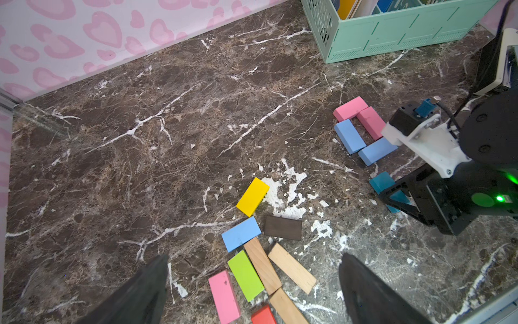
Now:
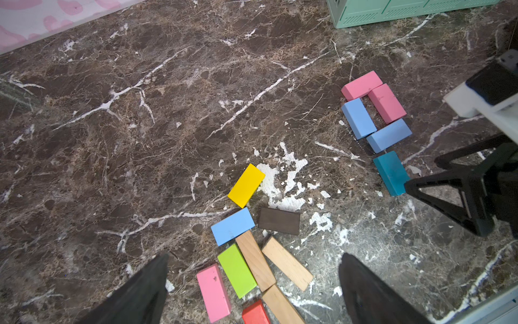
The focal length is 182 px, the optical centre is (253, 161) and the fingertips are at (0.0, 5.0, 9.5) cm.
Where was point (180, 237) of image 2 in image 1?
[193, 245]
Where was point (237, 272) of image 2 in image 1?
[246, 276]
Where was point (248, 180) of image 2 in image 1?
[254, 192]
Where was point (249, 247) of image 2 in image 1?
[257, 252]
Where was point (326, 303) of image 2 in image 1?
[330, 307]
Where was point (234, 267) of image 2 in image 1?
[243, 272]
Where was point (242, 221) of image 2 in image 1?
[249, 228]
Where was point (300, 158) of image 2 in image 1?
[300, 172]
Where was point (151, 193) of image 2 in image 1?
[168, 206]
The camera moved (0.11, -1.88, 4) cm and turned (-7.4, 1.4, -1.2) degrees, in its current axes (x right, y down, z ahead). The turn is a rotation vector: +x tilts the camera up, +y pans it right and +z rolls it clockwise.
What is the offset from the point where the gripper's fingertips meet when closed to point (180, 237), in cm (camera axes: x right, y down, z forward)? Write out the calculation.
Match in image 1: (193, 245)
Lens distortion: small
With the camera's turn undone = (193, 245) rotated by (7.4, -1.4, 1.2) degrees = (190, 217)
Parallax in y = 217 - 237 = -20 px
Pixels from centre = 217 - 161 = 56 px
Depth = (focal length · move down - pixels from centre · move ahead) / parallax = (182 · (-1.88) - 56 · 4) / (-20) = (-342.16 - 224) / (-20) = -566.16 / (-20) = 28.3 cm
Right of the camera ≈ -11.4 cm
Down from the camera ≈ 11.1 cm
From the fingertips = (right, down, depth) - fingertips = (-11.4, 11.1, 28.3) - (0.0, 5.0, 9.5) = (-11.4, 6.1, 18.8) cm
If I closed now, would that point be between the fingertips? no
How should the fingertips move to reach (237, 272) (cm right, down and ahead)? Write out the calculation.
Match in image 1: (246, 276)
Lens distortion: small
With the camera's turn undone = (246, 276) rotated by (7.4, -1.4, 1.2) degrees = (240, 245)
Parallax in y = 245 - 272 = -27 px
Pixels from centre = 245 - 161 = 84 px
Depth = (focal length · move down - pixels from centre · move ahead) / parallax = (182 · (-1.88) - 84 · 4) / (-27) = (-342.16 - 336) / (-27) = -678.16 / (-27) = 25.1 cm
Right of the camera ≈ -2.2 cm
Down from the camera ≈ 14.4 cm
From the fingertips = (right, down, depth) - fingertips = (-2.2, 14.4, 25.1) - (0.0, 5.0, 9.5) = (-2.2, 9.4, 15.6) cm
If I closed now, would that point be between the fingertips? no
